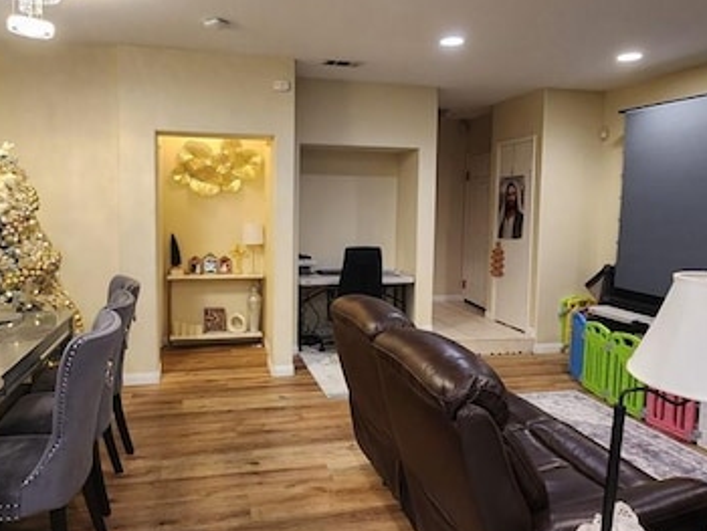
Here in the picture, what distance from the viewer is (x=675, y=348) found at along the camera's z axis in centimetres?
124

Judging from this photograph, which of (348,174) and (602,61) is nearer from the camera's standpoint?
(602,61)

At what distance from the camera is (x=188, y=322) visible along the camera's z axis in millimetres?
5433

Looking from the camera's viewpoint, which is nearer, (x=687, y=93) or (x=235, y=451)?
(x=235, y=451)

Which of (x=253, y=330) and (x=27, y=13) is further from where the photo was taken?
(x=253, y=330)

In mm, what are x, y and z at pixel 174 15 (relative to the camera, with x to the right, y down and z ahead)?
(-1167, -1634, 3157)

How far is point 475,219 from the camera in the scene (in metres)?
7.48

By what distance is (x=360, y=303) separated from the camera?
2449mm

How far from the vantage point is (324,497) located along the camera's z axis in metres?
2.78

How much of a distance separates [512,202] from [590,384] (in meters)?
2.35

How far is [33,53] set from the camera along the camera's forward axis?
3.73 meters

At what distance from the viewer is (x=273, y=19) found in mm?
3232

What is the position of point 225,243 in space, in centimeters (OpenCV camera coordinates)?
(-140, -26, 545)

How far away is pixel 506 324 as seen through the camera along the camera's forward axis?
20.7 ft

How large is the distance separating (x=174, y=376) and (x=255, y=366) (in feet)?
2.43

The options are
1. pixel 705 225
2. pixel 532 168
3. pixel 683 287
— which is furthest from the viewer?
pixel 532 168

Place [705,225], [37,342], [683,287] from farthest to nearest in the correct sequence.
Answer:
[705,225] → [37,342] → [683,287]

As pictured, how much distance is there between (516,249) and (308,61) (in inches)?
129

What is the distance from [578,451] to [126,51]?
3978mm

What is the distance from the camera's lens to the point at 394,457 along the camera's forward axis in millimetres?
2506

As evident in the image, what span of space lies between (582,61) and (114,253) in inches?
165

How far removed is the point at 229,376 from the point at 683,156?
4.18 m

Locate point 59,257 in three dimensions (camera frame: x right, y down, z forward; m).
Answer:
(-2.11, -0.07, 3.55)
